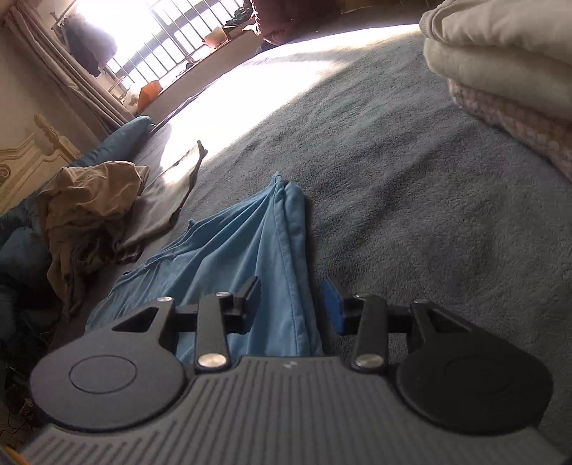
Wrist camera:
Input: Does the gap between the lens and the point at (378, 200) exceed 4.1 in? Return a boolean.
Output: true
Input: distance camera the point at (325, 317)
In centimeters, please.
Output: The point at (325, 317) sits about 20 cm away.
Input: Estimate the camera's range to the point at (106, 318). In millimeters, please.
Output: Roughly 372 mm.
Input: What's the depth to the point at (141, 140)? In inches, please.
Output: I'd estimate 51 in.
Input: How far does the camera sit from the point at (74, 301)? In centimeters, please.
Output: 52 cm or so.
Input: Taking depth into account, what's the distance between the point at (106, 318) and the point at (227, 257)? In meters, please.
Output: Just about 0.31 m.
